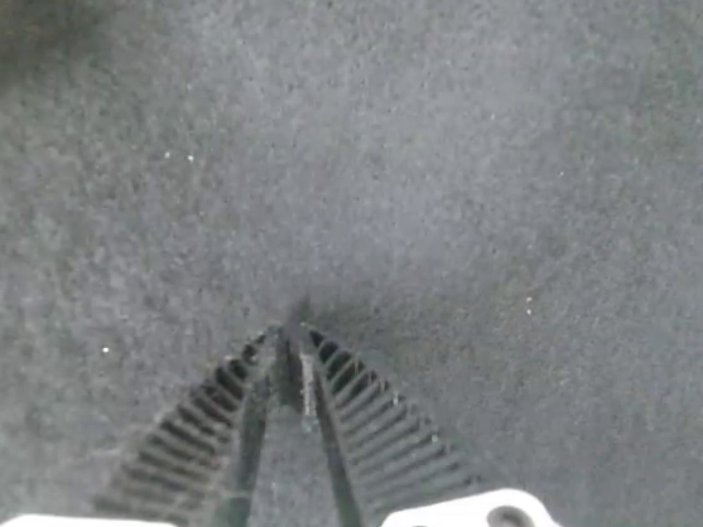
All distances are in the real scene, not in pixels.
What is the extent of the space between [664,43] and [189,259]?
113mm

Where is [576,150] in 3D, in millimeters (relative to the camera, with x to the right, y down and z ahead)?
(49, -25, 128)

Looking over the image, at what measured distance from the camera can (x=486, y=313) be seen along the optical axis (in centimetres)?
13.0

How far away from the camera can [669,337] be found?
136mm

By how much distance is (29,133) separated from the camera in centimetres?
11.4

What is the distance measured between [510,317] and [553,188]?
0.030 metres

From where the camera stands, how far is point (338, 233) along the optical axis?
0.124 meters

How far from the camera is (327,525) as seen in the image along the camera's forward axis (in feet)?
0.425

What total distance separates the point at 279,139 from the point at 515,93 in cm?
5.2

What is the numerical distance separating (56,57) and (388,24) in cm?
6.8

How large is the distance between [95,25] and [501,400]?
0.387ft

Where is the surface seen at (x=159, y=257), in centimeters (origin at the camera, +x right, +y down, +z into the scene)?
(-4.0, -0.1, 11.9)

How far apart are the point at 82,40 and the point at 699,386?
0.156 metres

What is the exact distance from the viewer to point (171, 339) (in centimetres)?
12.1

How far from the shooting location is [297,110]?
120 millimetres

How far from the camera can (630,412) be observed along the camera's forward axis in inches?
5.37

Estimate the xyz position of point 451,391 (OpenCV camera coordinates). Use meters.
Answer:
(0.023, 0.029, 0.131)

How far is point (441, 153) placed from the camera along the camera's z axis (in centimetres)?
12.5
